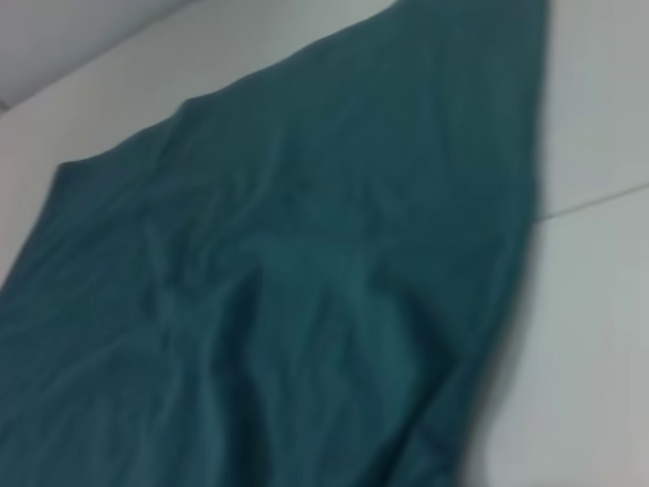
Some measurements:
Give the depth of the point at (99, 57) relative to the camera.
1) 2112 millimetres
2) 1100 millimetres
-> 2
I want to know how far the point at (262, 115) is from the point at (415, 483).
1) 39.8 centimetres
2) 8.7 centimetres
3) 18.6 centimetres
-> 1
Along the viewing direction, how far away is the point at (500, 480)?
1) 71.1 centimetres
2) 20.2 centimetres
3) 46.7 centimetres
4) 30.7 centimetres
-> 4
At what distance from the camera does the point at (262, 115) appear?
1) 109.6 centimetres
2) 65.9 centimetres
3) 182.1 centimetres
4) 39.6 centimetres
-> 2
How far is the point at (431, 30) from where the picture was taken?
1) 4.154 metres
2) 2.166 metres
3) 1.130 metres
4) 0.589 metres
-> 4
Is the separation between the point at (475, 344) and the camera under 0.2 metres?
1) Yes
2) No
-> 2
